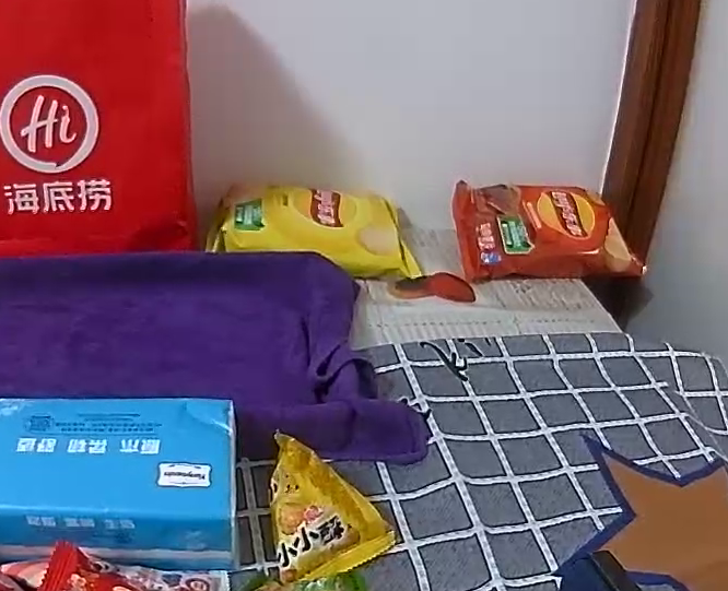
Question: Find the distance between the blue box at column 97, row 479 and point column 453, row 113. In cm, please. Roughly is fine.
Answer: 52

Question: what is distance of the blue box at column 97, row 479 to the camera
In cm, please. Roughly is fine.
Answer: 31

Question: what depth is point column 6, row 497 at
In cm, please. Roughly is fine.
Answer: 29

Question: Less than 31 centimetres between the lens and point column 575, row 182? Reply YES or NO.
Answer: NO

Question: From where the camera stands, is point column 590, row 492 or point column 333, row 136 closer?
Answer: point column 590, row 492

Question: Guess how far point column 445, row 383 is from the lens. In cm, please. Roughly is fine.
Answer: 49

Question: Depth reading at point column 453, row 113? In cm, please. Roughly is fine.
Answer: 68

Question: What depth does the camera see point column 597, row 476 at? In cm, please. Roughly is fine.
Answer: 43

